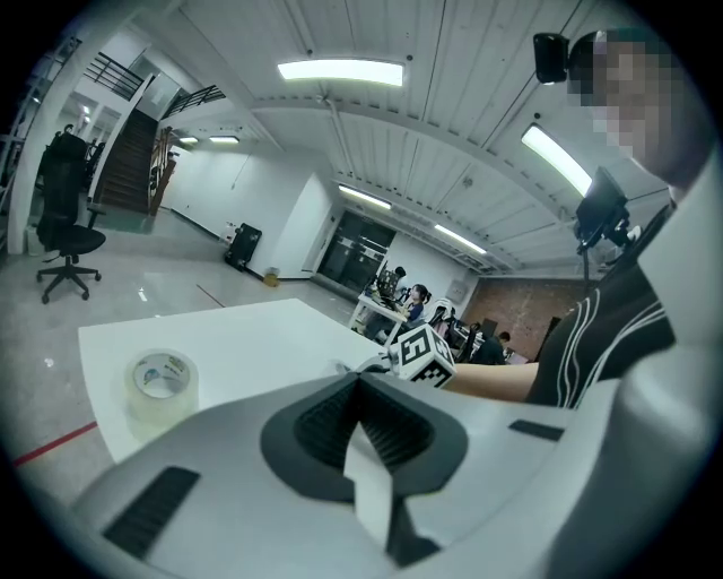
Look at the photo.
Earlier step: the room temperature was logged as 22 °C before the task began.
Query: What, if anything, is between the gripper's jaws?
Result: A flat, pale piece of something is visible between the dark jaws.
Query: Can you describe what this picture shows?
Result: A fisheye view from a gripper shows a white table in a large, bright indoor workspace, with a person close by on the right, people seated at desks in the background and a staircase on the left.
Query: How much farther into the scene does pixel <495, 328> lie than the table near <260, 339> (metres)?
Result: roughly 2.01 m
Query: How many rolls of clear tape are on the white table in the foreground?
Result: There is one roll of clear tape.
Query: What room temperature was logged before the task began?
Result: 22 °C
